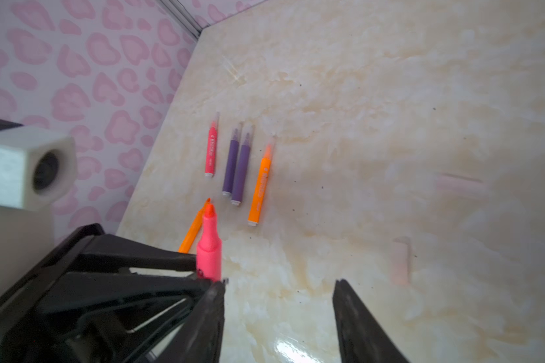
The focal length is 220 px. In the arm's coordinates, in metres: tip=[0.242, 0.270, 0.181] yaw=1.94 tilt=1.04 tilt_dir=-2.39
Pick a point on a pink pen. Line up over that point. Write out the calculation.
Pink pen: pixel (210, 243)
Spot straight below the gripper: (367, 286)
Gap right in the image ≈ -0.047 m
Gap up in the image ≈ 0.023 m
Image right, in the arm's axes = (cos(yaw), sin(yaw)) = (cos(1.94), sin(1.94)) = (-0.361, 0.933)
Image up, in the arm's axes = (-sin(yaw), cos(yaw)) = (-0.933, -0.361)
Move = gap right · image right + gap up · image up = -0.047 · (-0.361, 0.933) + 0.023 · (-0.933, -0.361) = (-0.004, -0.052) m
Goal = tip + move = (0.242, 0.270) + (-0.004, -0.052) = (0.238, 0.218) m
Distance to move = √((-0.004)² + (-0.052)²) = 0.052 m
Lined up to begin with (within 0.02 m)? 0.052 ≥ 0.02, so no
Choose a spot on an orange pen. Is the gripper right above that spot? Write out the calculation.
Orange pen: pixel (265, 165)
Spot straight below the gripper: (367, 286)
Gap right in the image ≈ -0.120 m
Gap up in the image ≈ 0.157 m
Image right, in the arm's axes = (cos(yaw), sin(yaw)) = (cos(1.94), sin(1.94)) = (-0.361, 0.933)
Image up, in the arm's axes = (-sin(yaw), cos(yaw)) = (-0.933, -0.361)
Move = gap right · image right + gap up · image up = -0.120 · (-0.361, 0.933) + 0.157 · (-0.933, -0.361) = (-0.103, -0.169) m
Goal = tip + move = (0.242, 0.270) + (-0.103, -0.169) = (0.139, 0.101) m
Distance to move = √((-0.103)² + (-0.169)²) = 0.198 m
Lined up (within 0.02 m)? 0.198 ≥ 0.02, so no
